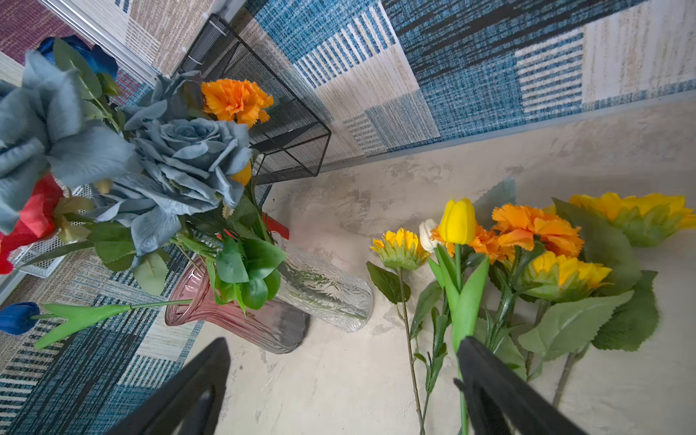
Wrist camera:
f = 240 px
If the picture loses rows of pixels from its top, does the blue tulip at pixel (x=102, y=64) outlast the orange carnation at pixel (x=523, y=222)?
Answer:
No
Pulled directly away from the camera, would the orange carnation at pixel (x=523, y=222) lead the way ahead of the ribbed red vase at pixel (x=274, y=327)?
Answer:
No
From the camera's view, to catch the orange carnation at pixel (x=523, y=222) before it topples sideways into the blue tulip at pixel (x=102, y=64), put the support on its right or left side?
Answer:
Left
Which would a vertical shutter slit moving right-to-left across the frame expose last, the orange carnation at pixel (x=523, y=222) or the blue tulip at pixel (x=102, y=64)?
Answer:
The blue tulip
